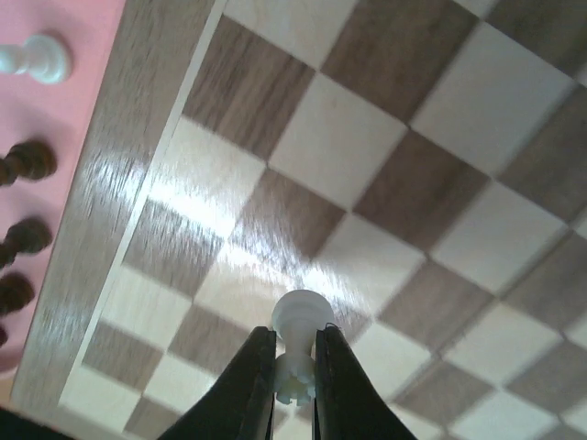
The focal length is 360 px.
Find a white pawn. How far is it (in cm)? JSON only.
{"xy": [43, 59], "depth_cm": 11.9}
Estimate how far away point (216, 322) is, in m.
0.138
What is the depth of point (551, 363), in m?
0.128
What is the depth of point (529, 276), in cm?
11.5
